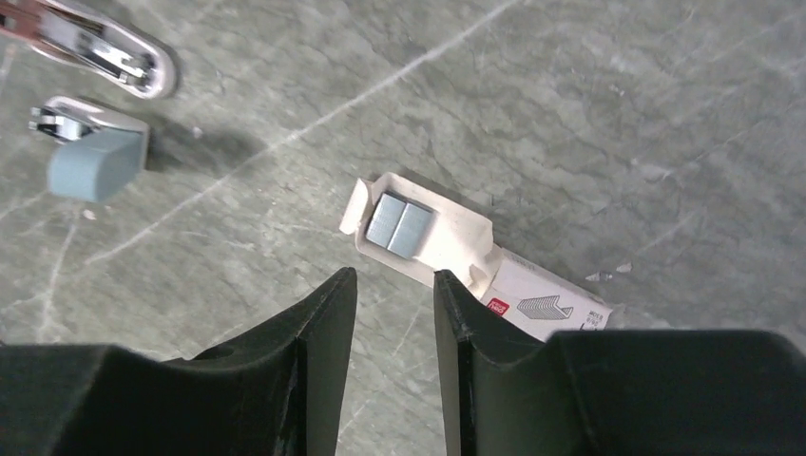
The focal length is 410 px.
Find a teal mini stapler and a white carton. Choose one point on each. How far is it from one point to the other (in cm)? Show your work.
Teal mini stapler: at (102, 137), depth: about 18.3 cm
White carton: at (525, 294), depth: about 18.0 cm
Difference in the image plane: about 20.0 cm
Depth difference = 18.3 - 18.0 = 0.3 cm
Straight-line distance = sqrt(difference in the image plane^2 + depth difference^2) = sqrt(20.0^2 + 0.3^2) = 20.0 cm
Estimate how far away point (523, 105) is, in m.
0.184
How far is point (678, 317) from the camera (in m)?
0.191
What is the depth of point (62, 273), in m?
0.262
